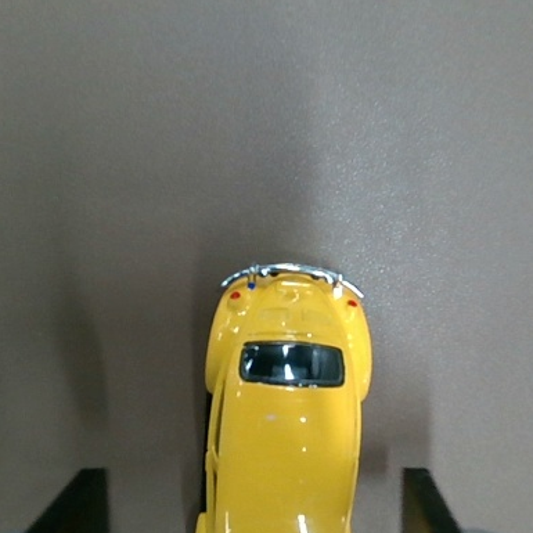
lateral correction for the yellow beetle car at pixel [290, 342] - right
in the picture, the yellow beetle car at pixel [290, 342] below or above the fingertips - above
